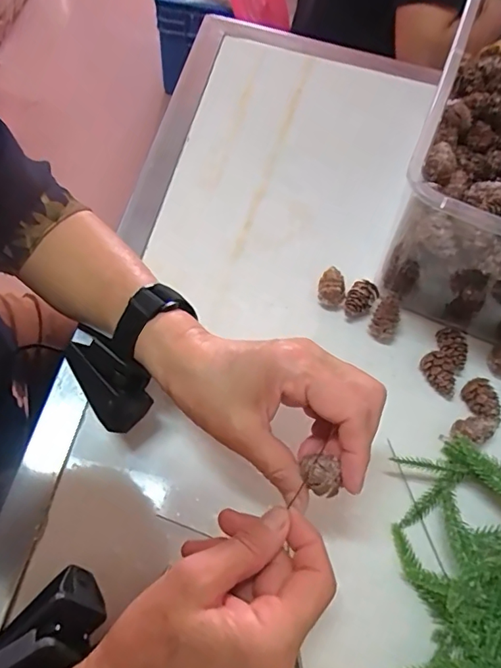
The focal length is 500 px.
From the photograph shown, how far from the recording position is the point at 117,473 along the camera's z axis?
344mm

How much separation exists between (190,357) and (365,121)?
36.5cm

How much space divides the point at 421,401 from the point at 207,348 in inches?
7.62

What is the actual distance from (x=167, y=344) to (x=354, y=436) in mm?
123

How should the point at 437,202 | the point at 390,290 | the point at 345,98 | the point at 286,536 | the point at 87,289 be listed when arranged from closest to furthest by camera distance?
the point at 286,536 → the point at 437,202 → the point at 87,289 → the point at 390,290 → the point at 345,98

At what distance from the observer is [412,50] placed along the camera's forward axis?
78.3cm

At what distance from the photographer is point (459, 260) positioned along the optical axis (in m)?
0.347

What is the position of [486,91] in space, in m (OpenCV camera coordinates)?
(0.203, -0.208, 0.429)

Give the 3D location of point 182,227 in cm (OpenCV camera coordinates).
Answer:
(-6.0, -9.4, 43.9)

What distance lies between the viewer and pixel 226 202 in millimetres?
457

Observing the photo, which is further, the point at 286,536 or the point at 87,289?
the point at 87,289

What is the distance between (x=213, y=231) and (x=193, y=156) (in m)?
0.092

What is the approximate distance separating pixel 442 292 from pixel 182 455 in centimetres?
23.8

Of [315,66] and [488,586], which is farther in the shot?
[315,66]

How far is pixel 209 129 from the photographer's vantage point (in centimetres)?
49.9

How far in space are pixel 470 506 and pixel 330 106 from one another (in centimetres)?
41.0

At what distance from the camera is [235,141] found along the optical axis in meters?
0.496

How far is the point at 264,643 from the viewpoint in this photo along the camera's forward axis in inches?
8.45

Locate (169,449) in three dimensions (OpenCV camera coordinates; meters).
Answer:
(-0.058, 0.082, 0.357)

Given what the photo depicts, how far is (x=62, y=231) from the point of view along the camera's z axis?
1.212 feet

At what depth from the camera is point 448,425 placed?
387 mm

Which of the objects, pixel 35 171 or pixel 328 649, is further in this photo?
pixel 35 171

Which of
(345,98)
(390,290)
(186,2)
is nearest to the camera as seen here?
(390,290)
